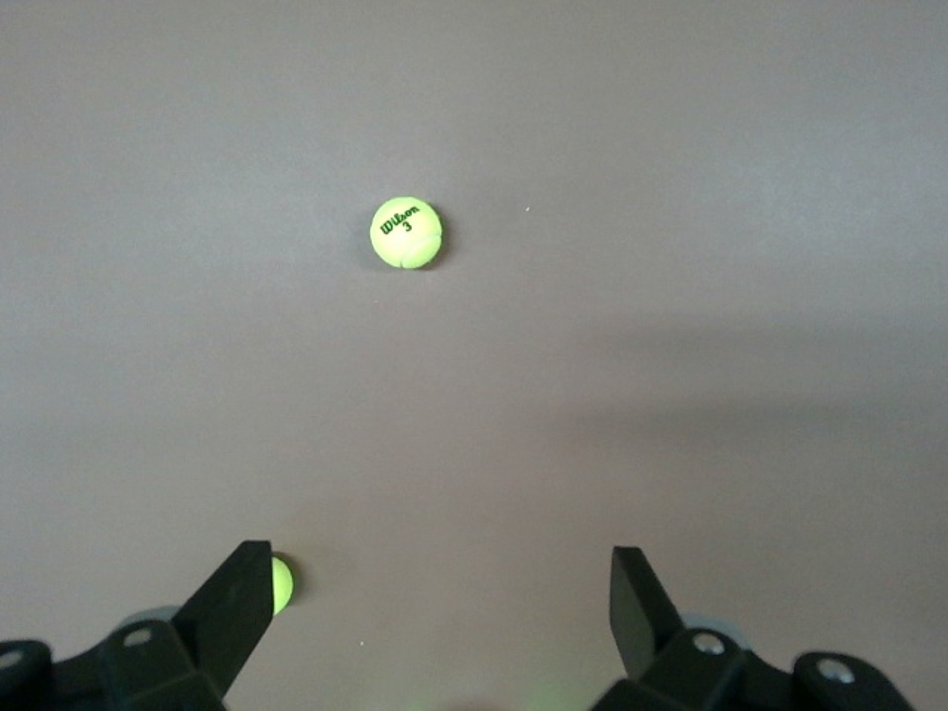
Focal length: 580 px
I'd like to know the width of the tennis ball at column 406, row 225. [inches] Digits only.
2.6
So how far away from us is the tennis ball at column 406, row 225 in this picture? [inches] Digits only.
21.0
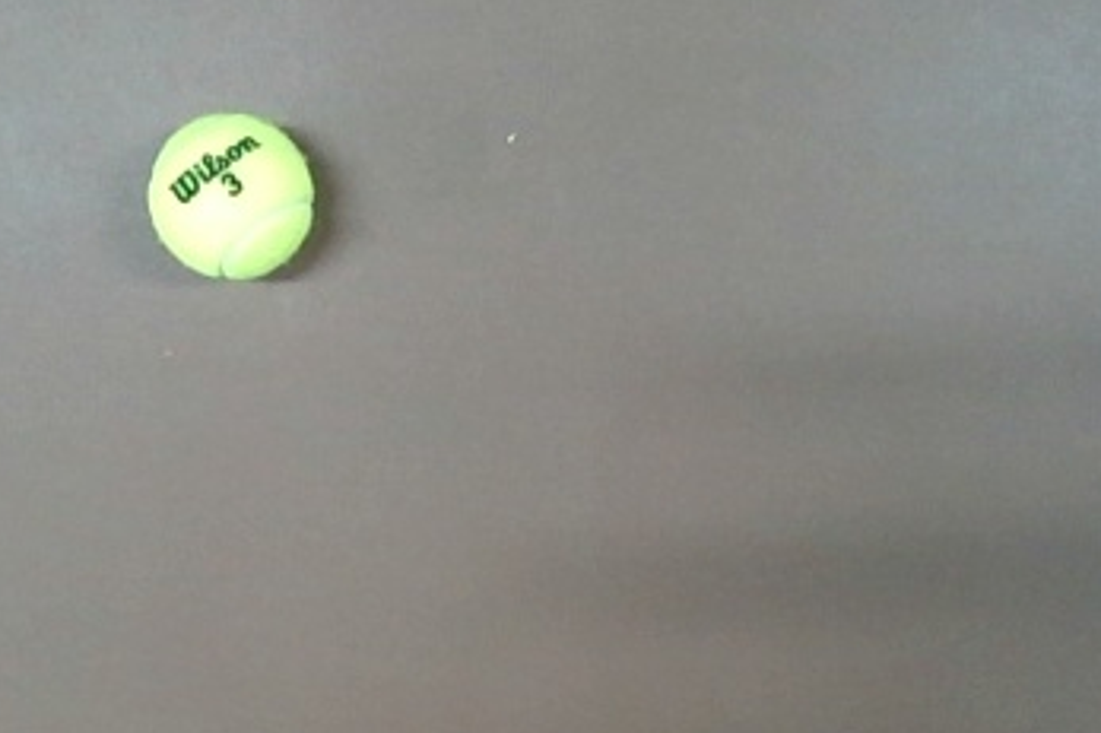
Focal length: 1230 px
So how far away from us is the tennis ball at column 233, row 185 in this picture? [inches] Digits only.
19.4
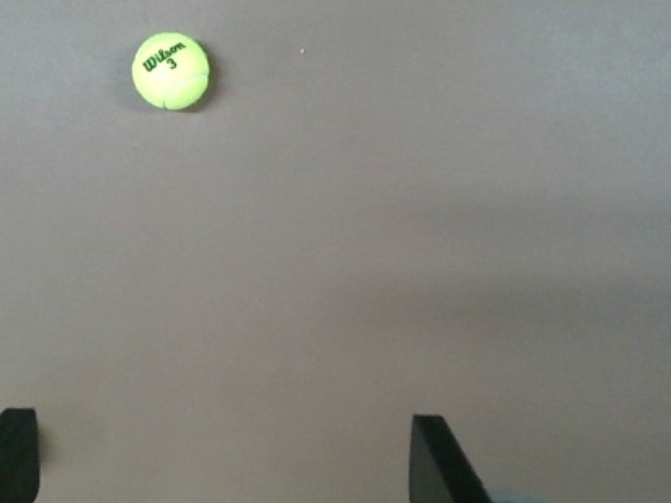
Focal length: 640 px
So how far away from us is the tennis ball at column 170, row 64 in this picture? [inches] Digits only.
21.6
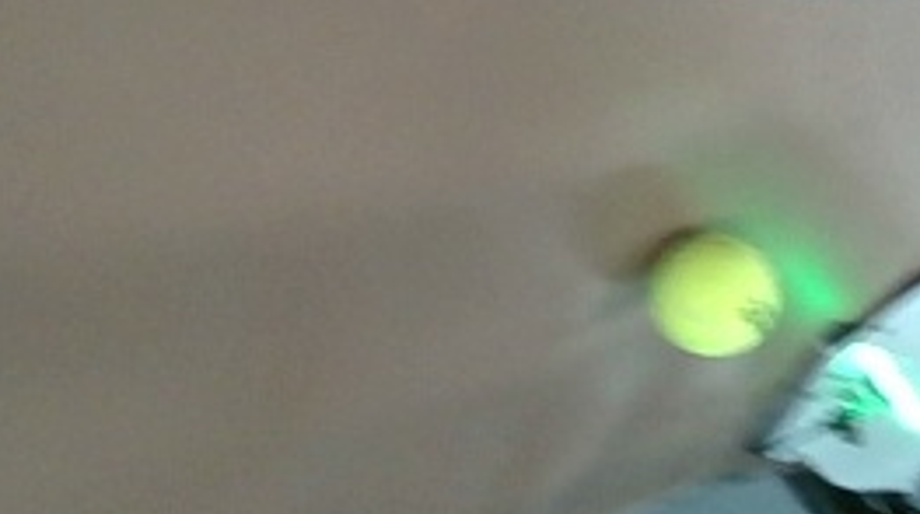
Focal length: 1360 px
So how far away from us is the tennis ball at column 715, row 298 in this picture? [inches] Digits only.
28.3
